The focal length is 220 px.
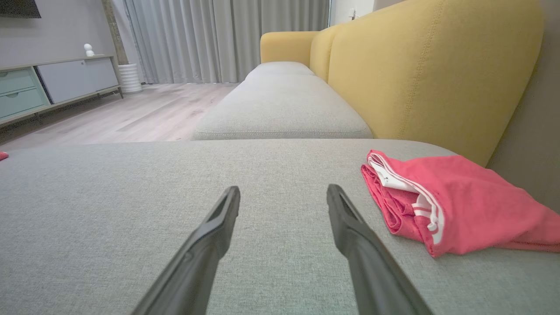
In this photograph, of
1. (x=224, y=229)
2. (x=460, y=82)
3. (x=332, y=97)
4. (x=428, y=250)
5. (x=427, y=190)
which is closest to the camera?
(x=224, y=229)

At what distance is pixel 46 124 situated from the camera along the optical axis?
181.1cm

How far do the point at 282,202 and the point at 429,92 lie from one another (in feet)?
1.60

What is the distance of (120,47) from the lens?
8.861 ft

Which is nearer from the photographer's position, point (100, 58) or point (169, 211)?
point (169, 211)

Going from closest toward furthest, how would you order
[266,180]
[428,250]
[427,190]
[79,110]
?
1. [428,250]
2. [427,190]
3. [266,180]
4. [79,110]

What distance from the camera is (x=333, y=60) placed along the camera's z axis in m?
1.31

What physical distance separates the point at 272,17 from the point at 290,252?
11.952 ft

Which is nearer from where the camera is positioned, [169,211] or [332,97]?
[169,211]

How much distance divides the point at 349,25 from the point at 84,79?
8.145 feet

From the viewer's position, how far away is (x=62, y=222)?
232mm

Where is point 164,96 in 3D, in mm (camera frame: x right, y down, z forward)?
(-1424, -965, 2633)

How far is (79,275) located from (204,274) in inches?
7.80

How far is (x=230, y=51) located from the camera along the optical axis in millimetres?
3233

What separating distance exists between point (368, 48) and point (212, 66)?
317.6 centimetres

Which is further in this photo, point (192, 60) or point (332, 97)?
point (192, 60)

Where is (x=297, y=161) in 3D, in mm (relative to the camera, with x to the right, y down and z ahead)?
(27, -22, 347)

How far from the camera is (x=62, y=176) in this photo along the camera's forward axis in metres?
0.32

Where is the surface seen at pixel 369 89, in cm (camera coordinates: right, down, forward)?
(30.1, -29.2, 73.1)

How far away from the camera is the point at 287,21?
3037 millimetres

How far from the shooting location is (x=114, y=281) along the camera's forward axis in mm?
178

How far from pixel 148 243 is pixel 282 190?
0.15 m

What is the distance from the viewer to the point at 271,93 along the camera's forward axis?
0.86 metres
